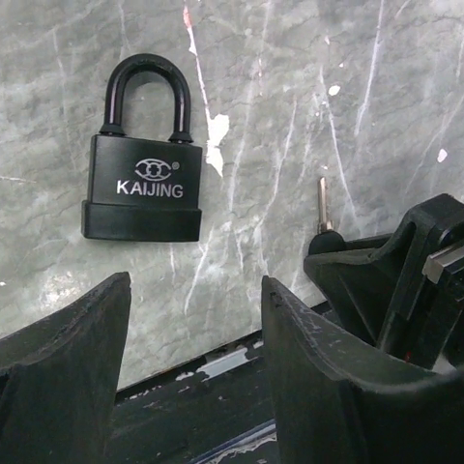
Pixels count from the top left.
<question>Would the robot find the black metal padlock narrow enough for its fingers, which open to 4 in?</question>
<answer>yes</answer>
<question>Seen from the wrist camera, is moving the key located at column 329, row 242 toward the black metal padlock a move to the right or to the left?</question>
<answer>left</answer>
